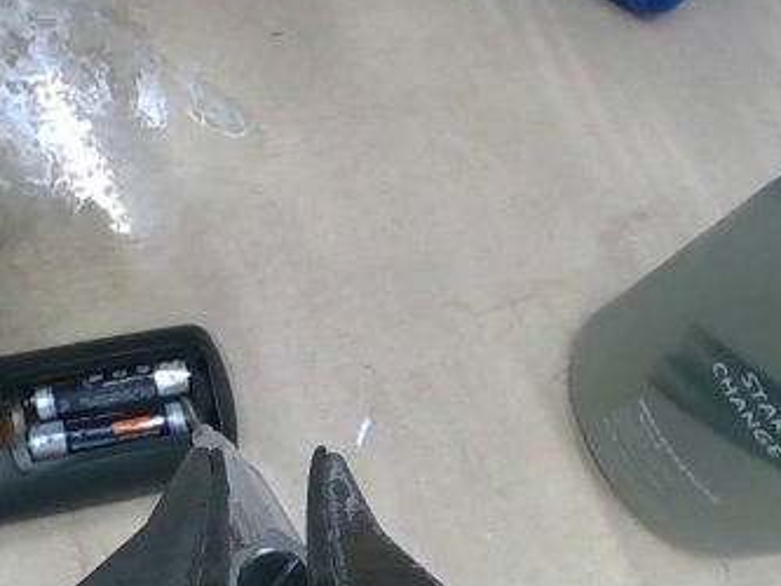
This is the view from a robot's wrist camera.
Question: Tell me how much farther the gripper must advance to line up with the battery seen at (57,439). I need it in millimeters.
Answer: 62 mm or so.

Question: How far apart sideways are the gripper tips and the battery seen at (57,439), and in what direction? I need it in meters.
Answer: It comes to 0.059 m left.

